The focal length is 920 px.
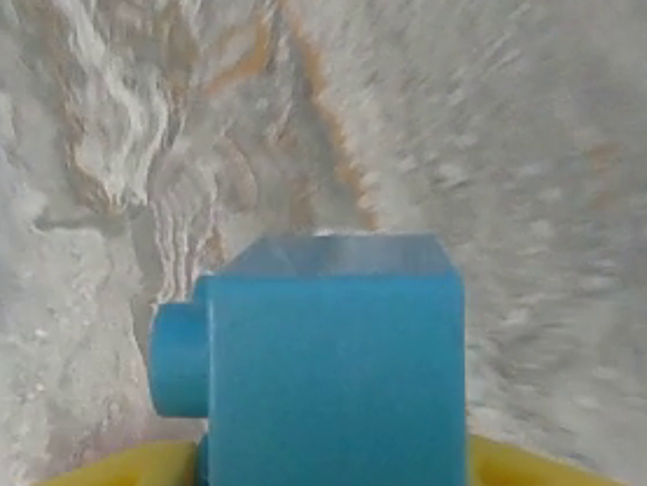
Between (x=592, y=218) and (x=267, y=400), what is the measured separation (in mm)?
140

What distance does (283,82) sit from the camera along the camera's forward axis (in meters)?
0.19

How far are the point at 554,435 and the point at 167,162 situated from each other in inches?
3.86

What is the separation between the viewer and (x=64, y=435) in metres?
0.19

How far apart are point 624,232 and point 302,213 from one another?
6.8cm

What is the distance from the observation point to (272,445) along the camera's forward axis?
70 millimetres

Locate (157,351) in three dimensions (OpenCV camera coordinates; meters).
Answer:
(-0.014, 0.009, 0.078)

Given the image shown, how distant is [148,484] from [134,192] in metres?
0.12

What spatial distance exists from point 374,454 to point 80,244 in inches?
5.25

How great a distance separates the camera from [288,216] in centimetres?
19.3

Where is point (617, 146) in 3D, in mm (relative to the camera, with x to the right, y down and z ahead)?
(63, -21, 196)

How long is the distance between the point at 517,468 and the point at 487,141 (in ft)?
0.39

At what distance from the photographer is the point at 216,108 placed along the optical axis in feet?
0.63

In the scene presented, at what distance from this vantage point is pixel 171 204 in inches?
7.55

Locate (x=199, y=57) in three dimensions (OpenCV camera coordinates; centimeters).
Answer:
(-2.7, -4.0, 19.3)

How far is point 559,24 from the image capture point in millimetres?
197

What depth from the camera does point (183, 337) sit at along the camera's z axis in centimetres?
7.7

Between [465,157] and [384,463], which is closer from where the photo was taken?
[384,463]

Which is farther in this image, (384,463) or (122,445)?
(122,445)

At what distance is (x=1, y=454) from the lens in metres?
0.19

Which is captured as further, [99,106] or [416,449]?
[99,106]
